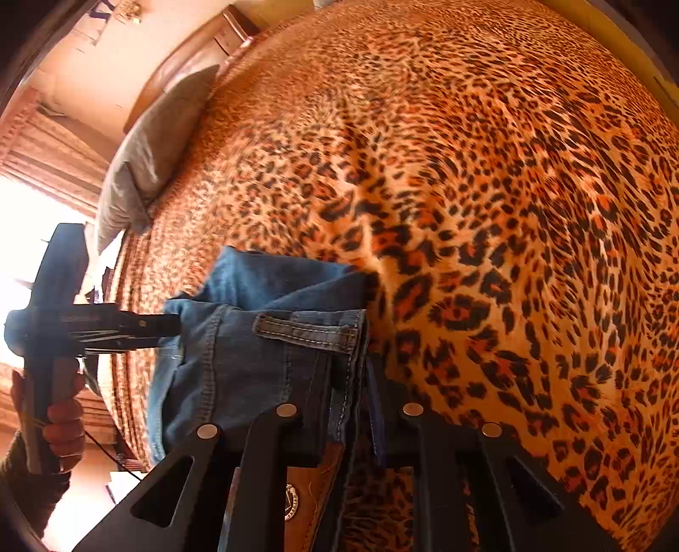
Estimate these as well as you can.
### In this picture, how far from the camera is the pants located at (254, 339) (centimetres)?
~13.6 centimeters.

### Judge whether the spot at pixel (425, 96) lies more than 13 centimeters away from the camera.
Yes.

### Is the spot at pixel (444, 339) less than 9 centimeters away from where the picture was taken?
No.

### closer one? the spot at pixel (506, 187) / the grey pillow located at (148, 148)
The spot at pixel (506, 187).

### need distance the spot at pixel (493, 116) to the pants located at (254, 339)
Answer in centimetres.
~22.6 centimeters.

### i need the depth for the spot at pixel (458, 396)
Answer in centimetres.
~11.5 centimeters.

